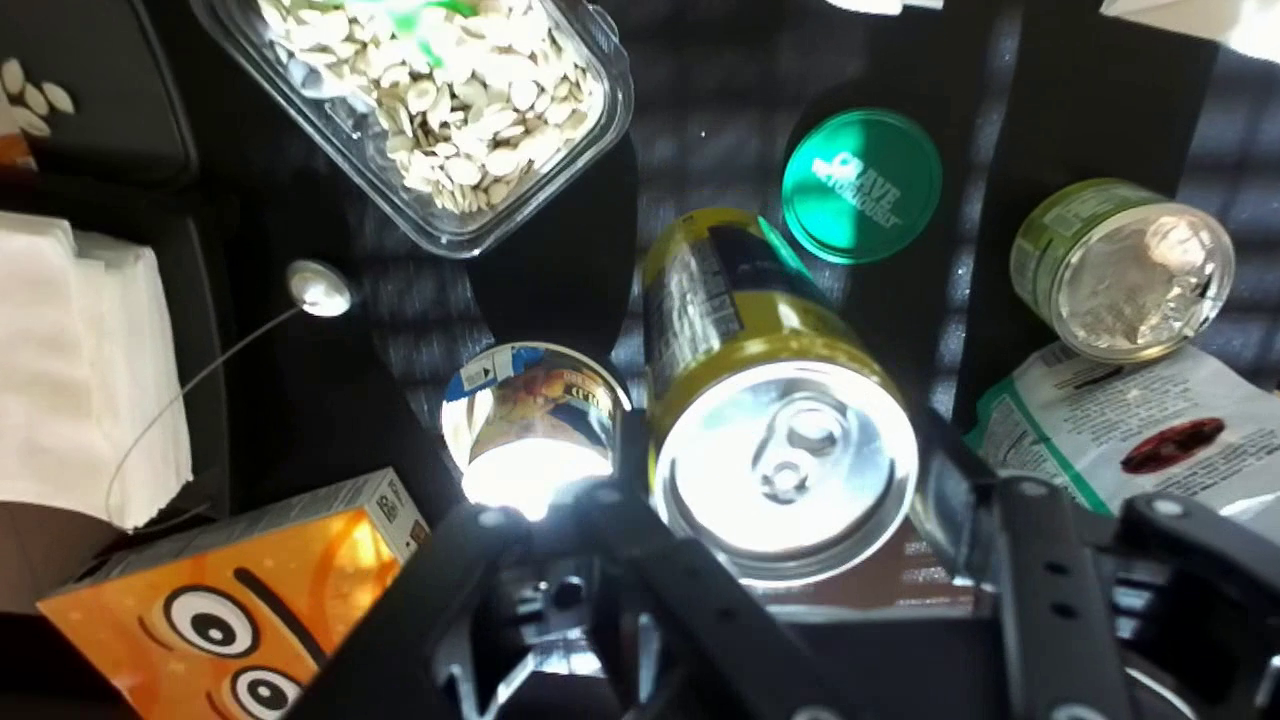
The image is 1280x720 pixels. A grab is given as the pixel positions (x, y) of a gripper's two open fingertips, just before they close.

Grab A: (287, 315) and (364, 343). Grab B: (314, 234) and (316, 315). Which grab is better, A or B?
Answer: B

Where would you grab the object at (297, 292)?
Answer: [[299, 238], [362, 319]]

